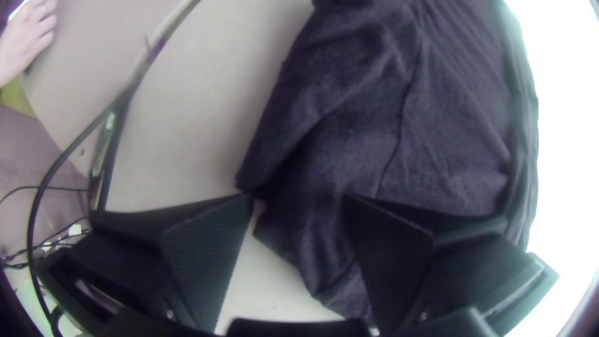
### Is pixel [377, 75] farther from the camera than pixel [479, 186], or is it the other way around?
My answer is pixel [479, 186].

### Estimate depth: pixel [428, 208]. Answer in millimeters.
Depth: 140mm.

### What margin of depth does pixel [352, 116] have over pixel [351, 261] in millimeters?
24mm more distance.

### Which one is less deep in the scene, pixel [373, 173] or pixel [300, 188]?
It's pixel [300, 188].

